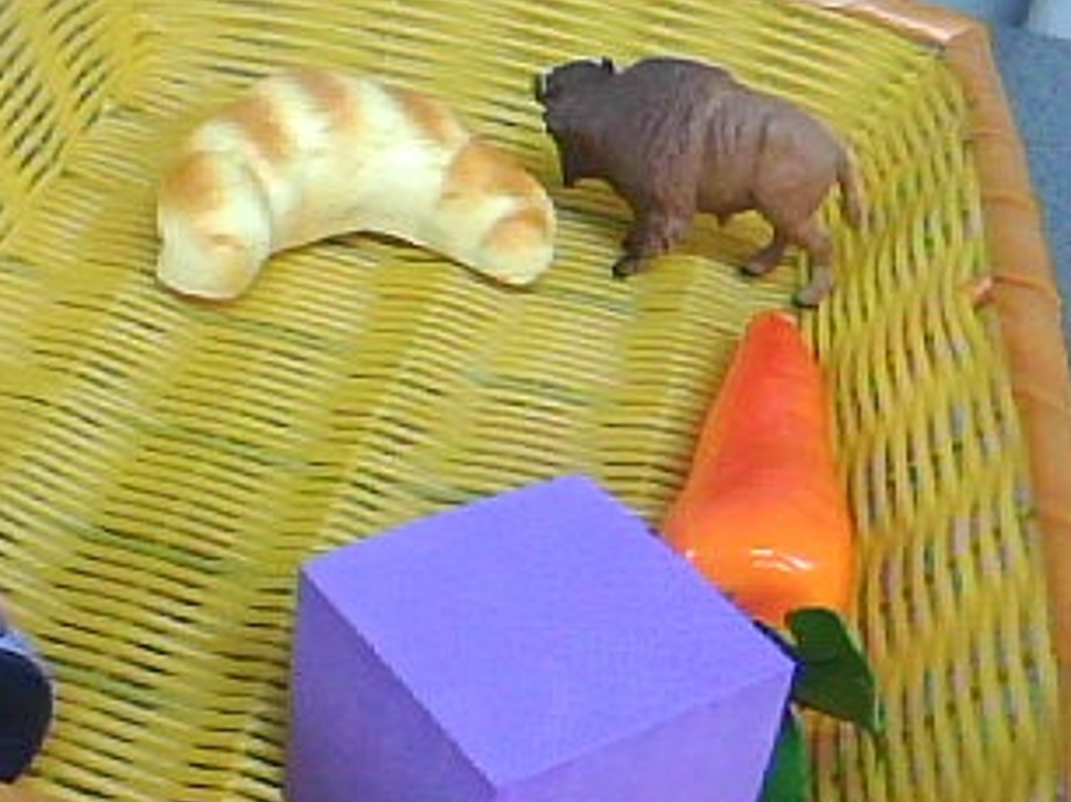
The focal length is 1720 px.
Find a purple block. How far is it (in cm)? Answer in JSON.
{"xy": [519, 670], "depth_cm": 27.6}
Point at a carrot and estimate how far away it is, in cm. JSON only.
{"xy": [761, 520], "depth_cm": 34.6}
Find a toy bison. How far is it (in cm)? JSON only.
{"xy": [684, 138], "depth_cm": 45.8}
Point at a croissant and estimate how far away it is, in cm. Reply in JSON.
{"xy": [320, 155], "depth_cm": 45.3}
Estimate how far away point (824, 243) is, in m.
0.466
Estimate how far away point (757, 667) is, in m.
0.279
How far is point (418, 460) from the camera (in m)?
0.414
